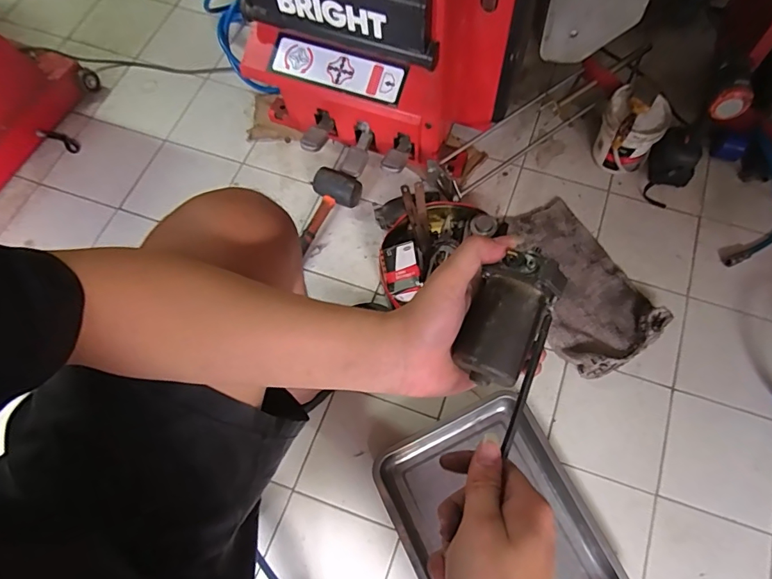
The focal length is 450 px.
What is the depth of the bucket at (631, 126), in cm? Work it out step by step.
Edges: (652, 87), (600, 166)
Real size: about 20.3 cm
Size in pixels = sqrt((652 - 600)^2 + (166 - 87)^2) = 95 px
Depth = focal length * real size / size in pixels = 450 * 20.3 / 95 = 96.2 cm
